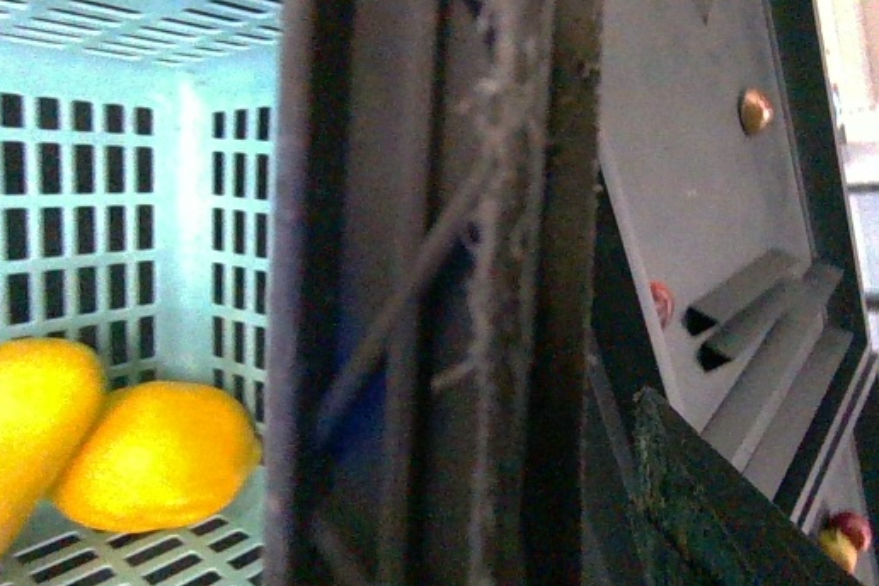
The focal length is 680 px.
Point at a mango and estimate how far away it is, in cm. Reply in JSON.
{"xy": [9, 442], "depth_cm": 25.0}
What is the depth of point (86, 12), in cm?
25.1
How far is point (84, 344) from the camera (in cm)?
29.1
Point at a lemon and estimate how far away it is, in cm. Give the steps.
Pixel: (162, 453)
Edges: (97, 424), (227, 506)
Span in the image = sqrt((227 - 97)^2 + (506 - 424)^2) = 154 px
Physical span ≈ 6.7 cm
Depth = focal length * physical span / span in the image = 680 * 6.7 / 154 = 29.6 cm
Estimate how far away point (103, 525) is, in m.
0.29
